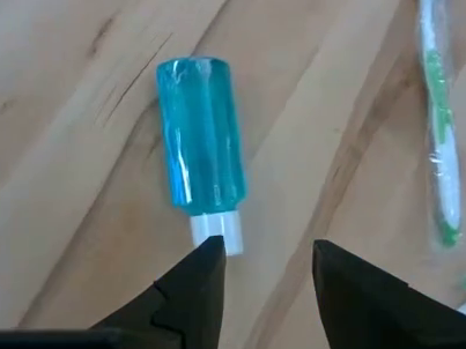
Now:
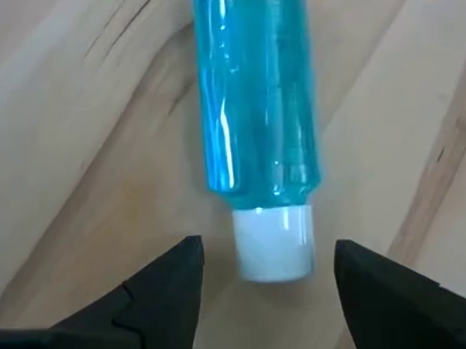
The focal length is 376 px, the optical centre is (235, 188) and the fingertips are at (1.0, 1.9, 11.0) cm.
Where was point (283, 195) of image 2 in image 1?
[221, 206]
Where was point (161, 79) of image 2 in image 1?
[141, 135]
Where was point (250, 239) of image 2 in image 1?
[201, 234]
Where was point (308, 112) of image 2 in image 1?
[236, 152]
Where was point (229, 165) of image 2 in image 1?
[185, 189]
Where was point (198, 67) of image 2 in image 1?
[163, 129]
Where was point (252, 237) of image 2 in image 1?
[202, 232]
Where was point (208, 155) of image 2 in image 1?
[172, 183]
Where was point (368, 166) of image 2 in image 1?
[283, 183]
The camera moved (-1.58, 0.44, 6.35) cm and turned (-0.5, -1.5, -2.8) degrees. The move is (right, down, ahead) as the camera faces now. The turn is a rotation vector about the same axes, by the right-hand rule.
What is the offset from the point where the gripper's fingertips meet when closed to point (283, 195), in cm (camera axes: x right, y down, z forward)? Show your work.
In image 1: (221, 206)
Lens distortion: small
Corrected for the turn = (221, 206) rotated by (0.5, 1.5, 2.8) degrees = (230, 202)
Parallax in x = 230 - 283 = -53 px
Pixels from centre = 230 - 235 = -5 px
Depth = (focal length * move right - pixels from centre * move ahead) / parallax = (376 * (-1.58) - (-5) * 6.35) / (-53) = (-594.08 - (-31.75)) / (-53) = -562.33 / (-53) = 10.6 cm
Right of the camera = (x - centre x) * depth / focal length = (283 - 235) * 10.6 / 376 = 1.4 cm
Down from the camera = (y - centre y) * depth / focal length = (195 - 188) * 10.6 / 376 = 0.2 cm
Offset = (right, down, depth) - fingertips = (1.4, 0.2, 10.6) - (1.0, 1.9, 11.0) = (0.4, -1.7, -0.4) cm
Between the fingers? maybe
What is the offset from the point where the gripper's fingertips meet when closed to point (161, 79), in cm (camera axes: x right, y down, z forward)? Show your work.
In image 1: (141, 135)
Lens distortion: small
Corrected for the turn = (141, 135) rotated by (0.5, 1.5, 2.8) degrees = (154, 128)
Parallax in y = 128 - 79 = 49 px
Pixels from centre = 128 - 188 = -60 px
Depth = (focal length * move down - pixels from centre * move ahead) / parallax = (376 * 0.44 - (-60) * 6.35) / 49 = (165.44 - (-381)) / 49 = 546.44 / 49 = 11.2 cm
Right of the camera = (x - centre x) * depth / focal length = (161 - 235) * 11.2 / 376 = -2.2 cm
Down from the camera = (y - centre y) * depth / focal length = (79 - 188) * 11.2 / 376 = -3.2 cm
Offset = (right, down, depth) - fingertips = (-2.2, -3.2, 11.2) - (1.0, 1.9, 11.0) = (-3.2, -5.1, 0.2) cm
Between the fingers? no
